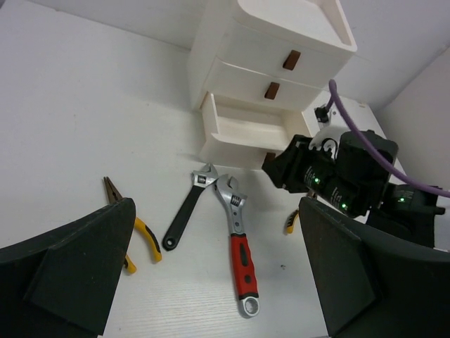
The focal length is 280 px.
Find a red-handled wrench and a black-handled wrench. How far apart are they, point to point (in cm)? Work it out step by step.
Red-handled wrench: pixel (233, 200), depth ≈ 50.8 cm
Black-handled wrench: pixel (204, 177), depth ≈ 51.3 cm
Difference in the image plane ≈ 6.9 cm
Depth difference = 51.3 - 50.8 = 0.5 cm
Distance = sqrt(difference in the image plane^2 + depth difference^2) = sqrt(6.9^2 + 0.5^2) = 6.9 cm
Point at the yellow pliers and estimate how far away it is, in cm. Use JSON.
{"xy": [113, 193], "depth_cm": 43.1}
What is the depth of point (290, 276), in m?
0.48
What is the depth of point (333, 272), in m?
0.10
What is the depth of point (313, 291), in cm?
48.3
